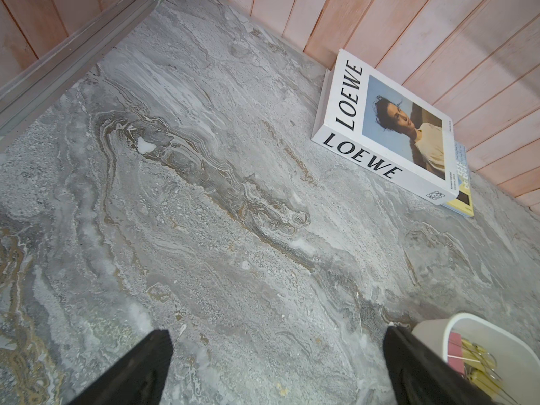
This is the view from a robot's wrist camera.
The straight-line distance between the gripper tips and the white LOEWE book is 36 centimeters.
With respect to the fingers, the marble is located on the left.
Looking down the gripper's axis, the fingertips are behind the marble by 16 centimeters.
